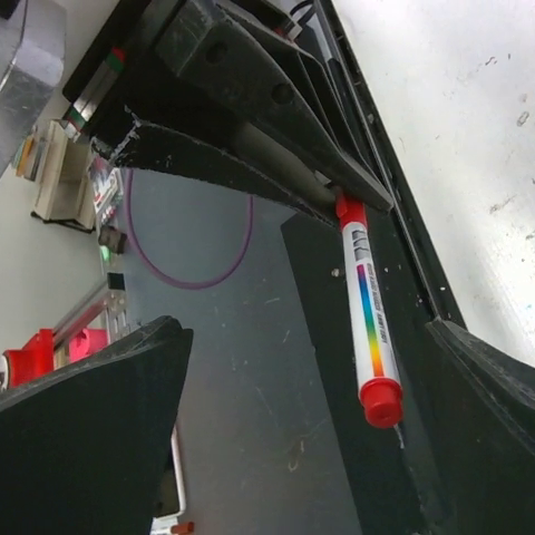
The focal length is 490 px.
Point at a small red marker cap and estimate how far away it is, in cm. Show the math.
Pixel: (380, 396)
Opposite edges: (381, 379), (381, 427)
Size in the image = 427 - 379 = 48 px
Real size: about 1.1 cm
Distance = focal length * real size / size in the image = 490 * 1.1 / 48 = 11.2 cm
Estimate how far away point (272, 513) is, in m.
0.507
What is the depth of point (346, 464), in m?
0.446
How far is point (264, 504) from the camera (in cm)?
51.8
